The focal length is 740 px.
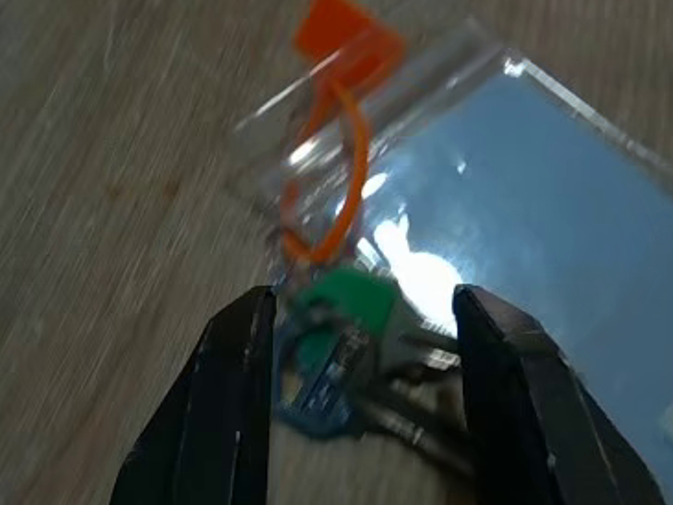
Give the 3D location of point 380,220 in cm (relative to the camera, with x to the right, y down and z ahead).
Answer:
(0.8, -0.6, 13.5)

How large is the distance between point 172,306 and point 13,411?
3.1cm

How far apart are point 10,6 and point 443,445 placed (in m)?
0.142

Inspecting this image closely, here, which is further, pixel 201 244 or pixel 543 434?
pixel 201 244

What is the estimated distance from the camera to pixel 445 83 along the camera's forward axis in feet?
0.486

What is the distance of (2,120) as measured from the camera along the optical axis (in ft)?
0.514

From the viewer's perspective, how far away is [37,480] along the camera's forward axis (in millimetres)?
119

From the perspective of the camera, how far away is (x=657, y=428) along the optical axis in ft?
0.363

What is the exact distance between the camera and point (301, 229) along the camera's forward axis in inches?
5.34

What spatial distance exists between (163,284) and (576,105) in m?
0.084

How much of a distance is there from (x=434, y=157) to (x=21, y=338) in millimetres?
82

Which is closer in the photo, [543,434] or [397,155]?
[543,434]

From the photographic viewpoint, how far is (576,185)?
134 mm

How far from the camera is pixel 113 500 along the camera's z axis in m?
0.075

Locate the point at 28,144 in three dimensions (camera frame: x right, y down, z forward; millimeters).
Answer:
(-64, -22, 152)

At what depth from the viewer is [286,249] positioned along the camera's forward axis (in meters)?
0.134

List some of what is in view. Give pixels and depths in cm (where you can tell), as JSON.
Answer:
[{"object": "clear card sleeve", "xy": [589, 262]}, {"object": "orange tag", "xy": [332, 28], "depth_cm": 15.8}, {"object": "keys", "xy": [332, 332], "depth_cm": 12.2}]

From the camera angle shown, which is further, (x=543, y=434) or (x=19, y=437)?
(x=19, y=437)
